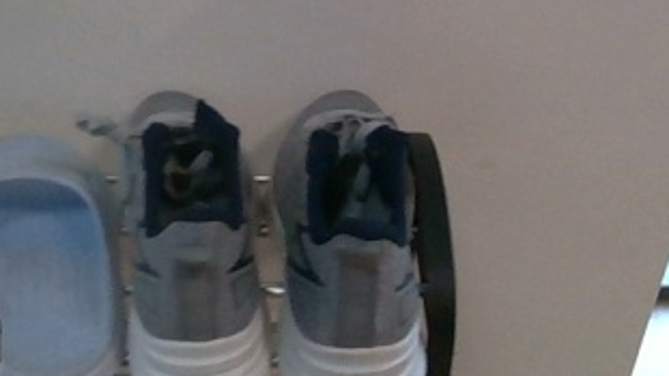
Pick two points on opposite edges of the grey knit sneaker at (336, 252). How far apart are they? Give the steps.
Actual size ≈ 7.5 cm
Endpoints: (287, 254), (410, 250)
Apparent size = √((410 − 287)² + (254 − 250)²) = 123 px
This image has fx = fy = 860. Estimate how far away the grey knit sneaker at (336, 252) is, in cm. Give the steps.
Distance = focal length × actual size / apparent size = 860 × 7.5 / 123 = 52.4 cm
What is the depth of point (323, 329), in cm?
50.2
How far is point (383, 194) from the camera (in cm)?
49.4
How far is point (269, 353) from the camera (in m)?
0.56
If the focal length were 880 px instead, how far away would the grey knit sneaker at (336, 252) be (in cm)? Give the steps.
Distance = focal length × actual size / apparent size = 880 × 7.5 / 123 = 53.7 cm
